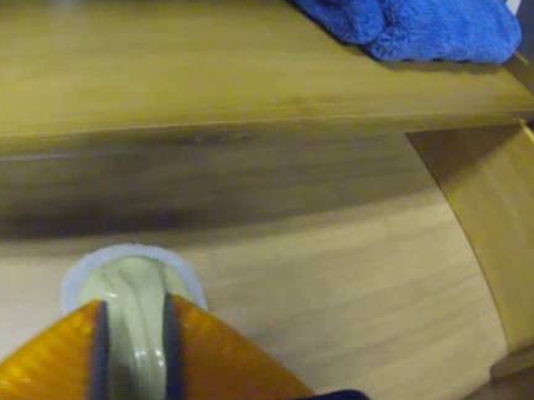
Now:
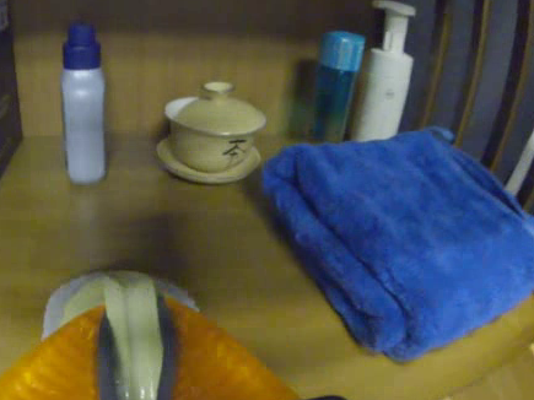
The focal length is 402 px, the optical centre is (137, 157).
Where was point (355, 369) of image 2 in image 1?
[335, 60]
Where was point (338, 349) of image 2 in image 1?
[313, 44]
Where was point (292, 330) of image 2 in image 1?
[267, 27]
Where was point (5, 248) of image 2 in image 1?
out of view
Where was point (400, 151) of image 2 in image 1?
out of view
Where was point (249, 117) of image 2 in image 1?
out of view
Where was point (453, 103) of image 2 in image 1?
out of view
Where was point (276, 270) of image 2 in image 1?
out of view
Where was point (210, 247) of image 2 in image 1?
out of view
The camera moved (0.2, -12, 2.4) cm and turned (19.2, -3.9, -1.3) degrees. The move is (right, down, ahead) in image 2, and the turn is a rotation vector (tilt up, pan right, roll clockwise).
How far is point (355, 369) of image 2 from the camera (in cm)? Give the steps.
Same point in image 1: (335, 60)
Lens distortion: too large to triangulate
Estimated depth: about 16.0 cm
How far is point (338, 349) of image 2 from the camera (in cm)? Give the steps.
Same point in image 1: (313, 44)
Lens distortion: too large to triangulate
Estimated depth: about 17.5 cm
